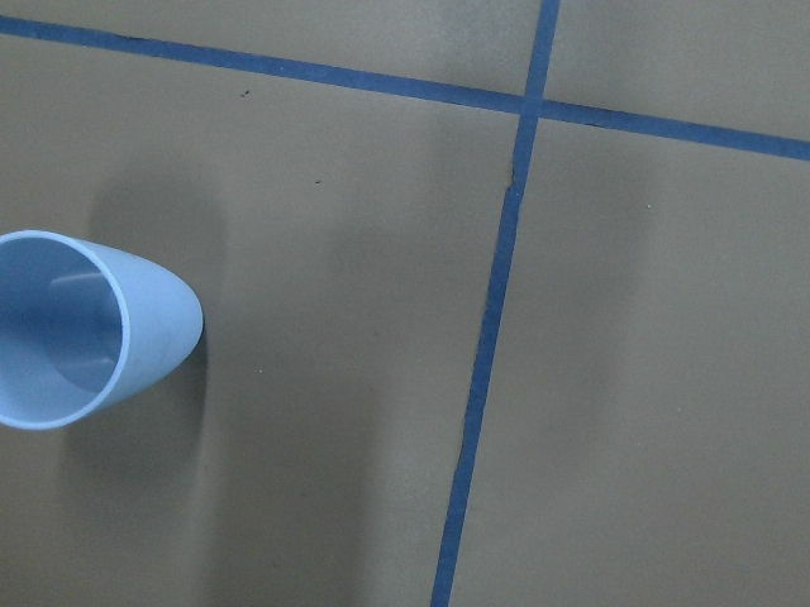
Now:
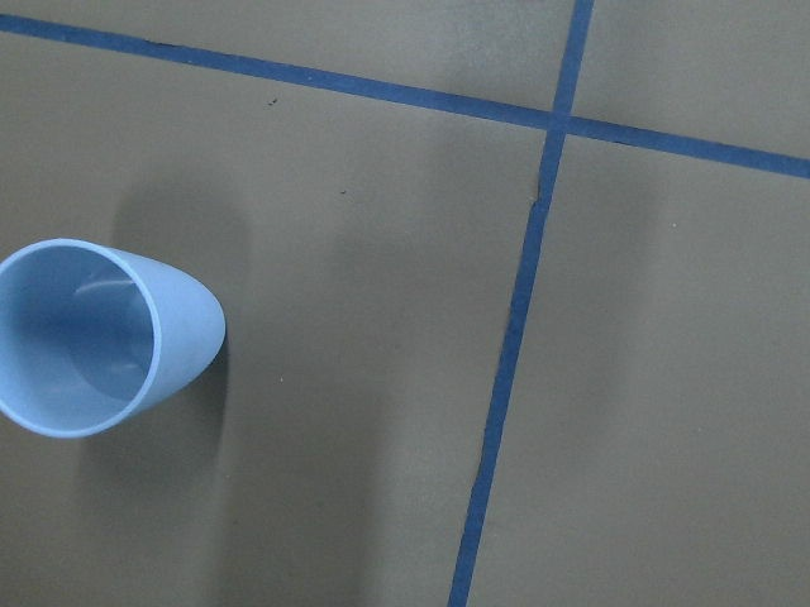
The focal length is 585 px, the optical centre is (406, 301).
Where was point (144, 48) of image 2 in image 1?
[115, 42]
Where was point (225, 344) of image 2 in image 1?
[204, 336]
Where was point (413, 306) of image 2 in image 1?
[390, 294]
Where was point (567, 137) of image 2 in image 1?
[540, 121]
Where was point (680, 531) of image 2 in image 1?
[662, 512]
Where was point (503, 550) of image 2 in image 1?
[486, 535]
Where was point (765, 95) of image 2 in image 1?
[736, 73]
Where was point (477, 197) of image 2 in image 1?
[452, 183]
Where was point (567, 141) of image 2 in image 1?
[540, 124]
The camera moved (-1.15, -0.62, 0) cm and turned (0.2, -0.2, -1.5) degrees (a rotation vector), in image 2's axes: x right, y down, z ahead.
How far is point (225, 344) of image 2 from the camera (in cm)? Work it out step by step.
In image 1: (204, 336)
Lens distortion: small
Without the rotation = (204, 336) rotated by (-0.2, 0.2, 1.5) degrees = (205, 333)
Disparity in x = 205 - 225 = -20 px
Pixels from centre = 205 - 406 = -201 px
Depth = (focal length * move right - pixels from centre * move ahead) / disparity = (585 * (-1.15) - (-201) * 0) / (-20) = (-672.75 - 0) / (-20) = -672.75 / (-20) = 33.6 cm
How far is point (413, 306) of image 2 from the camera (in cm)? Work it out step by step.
In image 1: (390, 294)
Lens distortion: small
Without the rotation = (390, 294) rotated by (-0.2, 0.2, 1.5) degrees = (392, 296)
Disparity in x = 392 - 413 = -21 px
Pixels from centre = 392 - 406 = -14 px
Depth = (focal length * move right - pixels from centre * move ahead) / disparity = (585 * (-1.15) - (-14) * 0) / (-21) = (-672.75 - 0) / (-21) = -672.75 / (-21) = 32.0 cm
